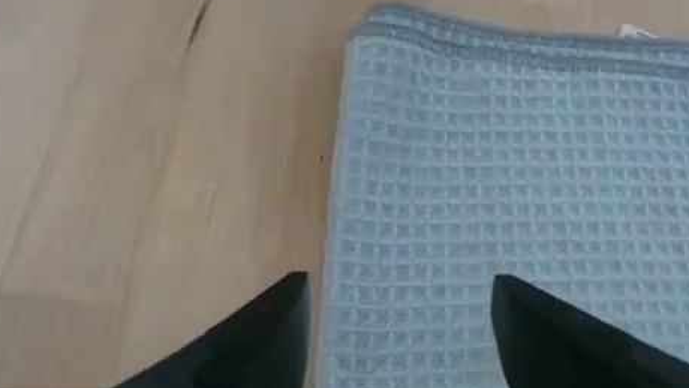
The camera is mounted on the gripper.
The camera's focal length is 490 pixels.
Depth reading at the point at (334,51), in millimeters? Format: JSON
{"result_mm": 211}
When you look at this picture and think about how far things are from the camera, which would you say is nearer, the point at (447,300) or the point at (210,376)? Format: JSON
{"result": "point at (210,376)"}
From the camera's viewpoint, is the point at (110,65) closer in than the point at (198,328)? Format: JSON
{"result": false}
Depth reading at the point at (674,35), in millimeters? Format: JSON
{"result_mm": 226}
